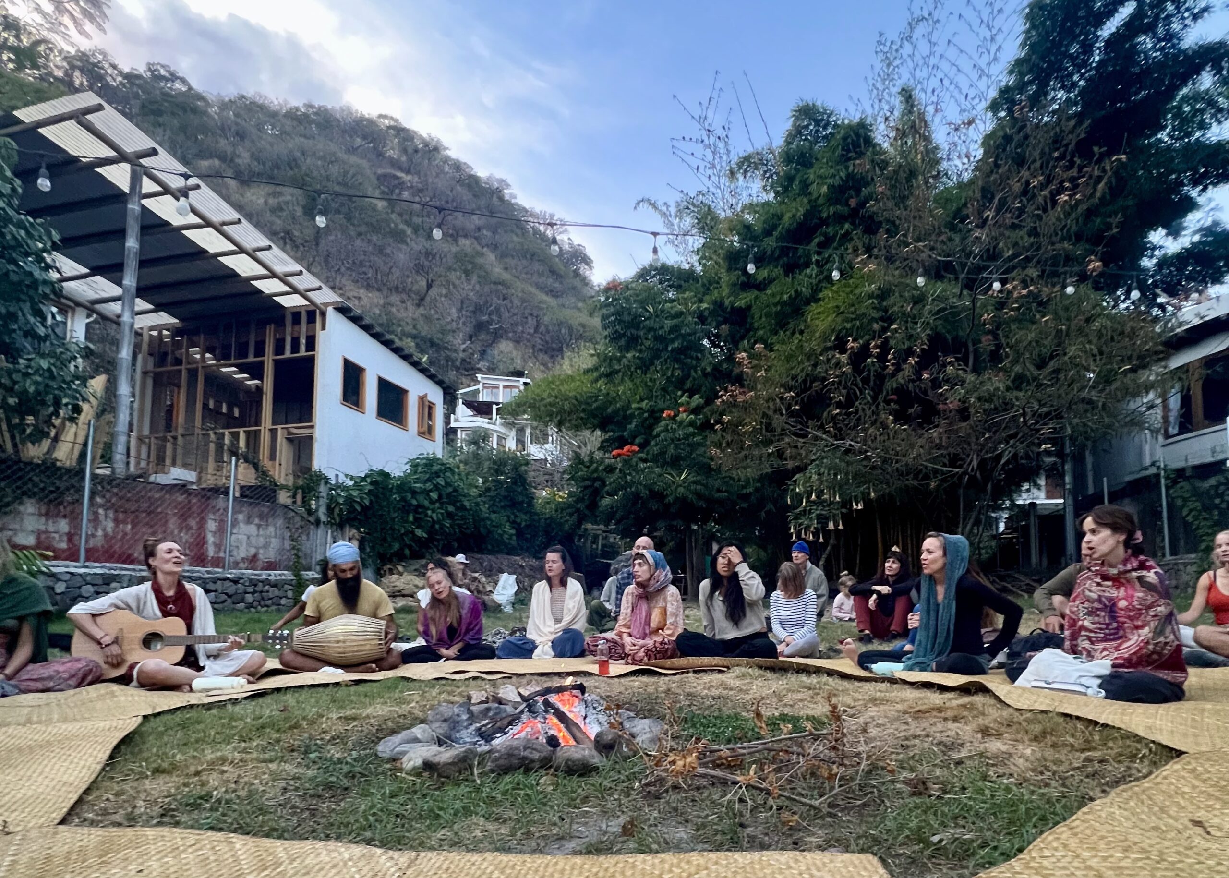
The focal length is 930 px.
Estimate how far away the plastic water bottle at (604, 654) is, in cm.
704.7
